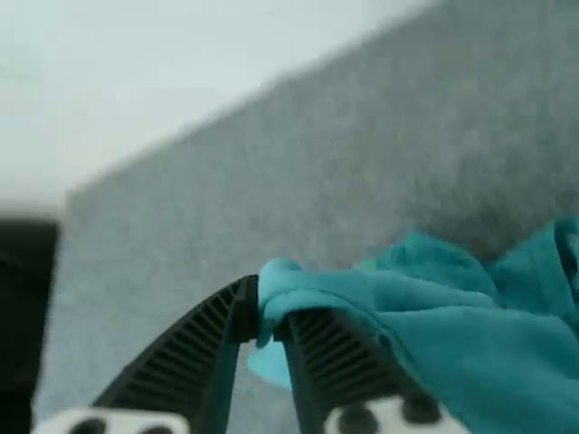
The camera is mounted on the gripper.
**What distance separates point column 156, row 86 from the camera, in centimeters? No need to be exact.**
49 centimeters.

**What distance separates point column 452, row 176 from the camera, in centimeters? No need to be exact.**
36 centimeters.

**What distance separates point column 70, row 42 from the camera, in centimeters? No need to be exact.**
43 centimeters.

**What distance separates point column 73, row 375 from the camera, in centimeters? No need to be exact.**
48 centimeters.

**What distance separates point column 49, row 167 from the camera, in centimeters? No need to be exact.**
58 centimeters.

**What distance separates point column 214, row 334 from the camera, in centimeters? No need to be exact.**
10 centimeters.

